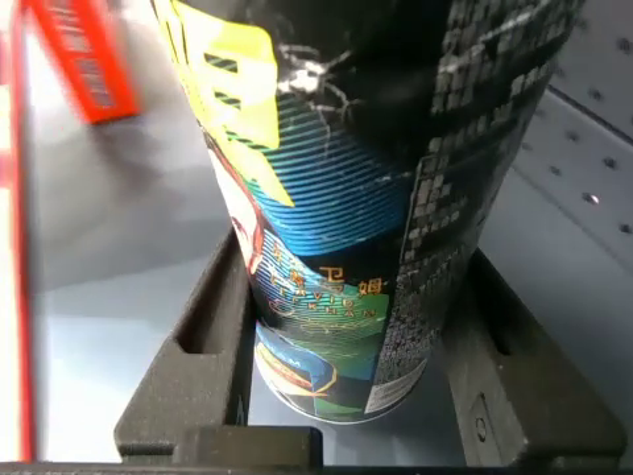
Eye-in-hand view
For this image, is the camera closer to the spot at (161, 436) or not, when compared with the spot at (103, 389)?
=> yes
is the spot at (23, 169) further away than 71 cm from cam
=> no
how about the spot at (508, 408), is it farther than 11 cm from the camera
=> no
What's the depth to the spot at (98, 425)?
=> roughly 19.0 cm
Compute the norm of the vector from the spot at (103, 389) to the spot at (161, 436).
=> roughly 15.5 cm
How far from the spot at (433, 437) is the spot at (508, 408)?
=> roughly 12.7 cm
